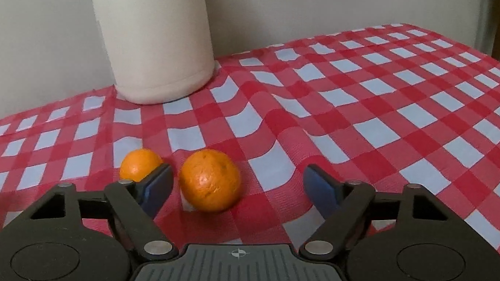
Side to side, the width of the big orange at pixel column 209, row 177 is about 1.5 in.
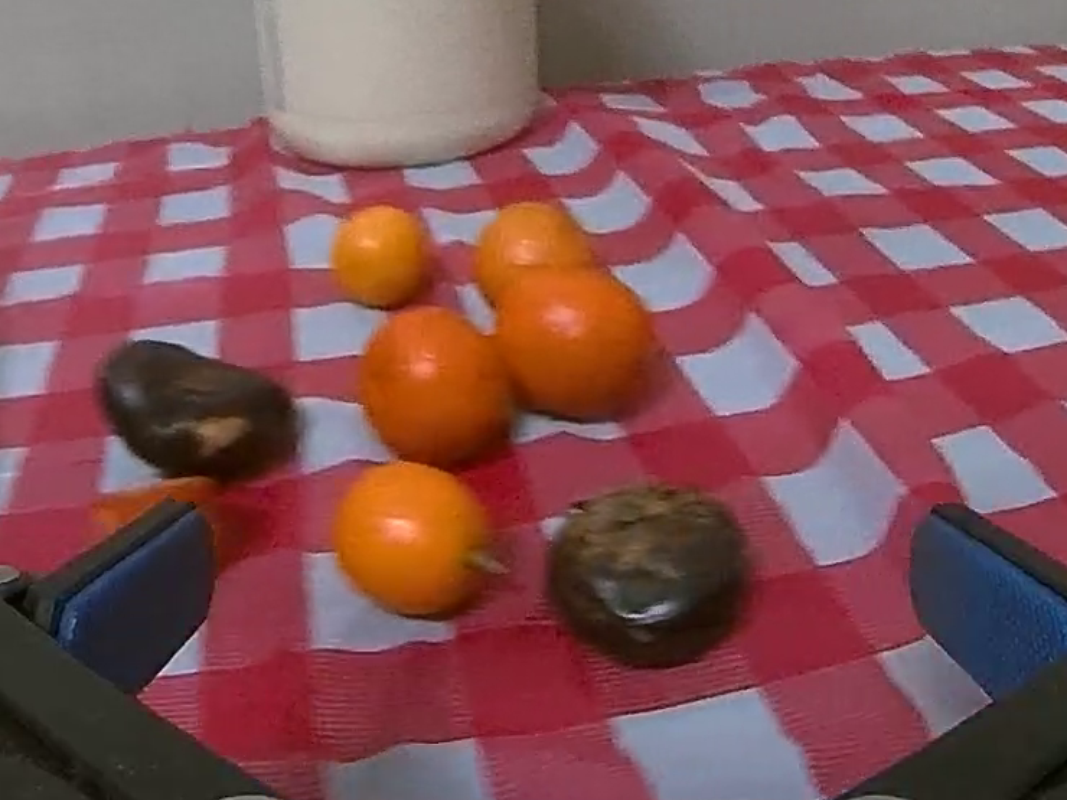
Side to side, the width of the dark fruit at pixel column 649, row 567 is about 1.6 in.
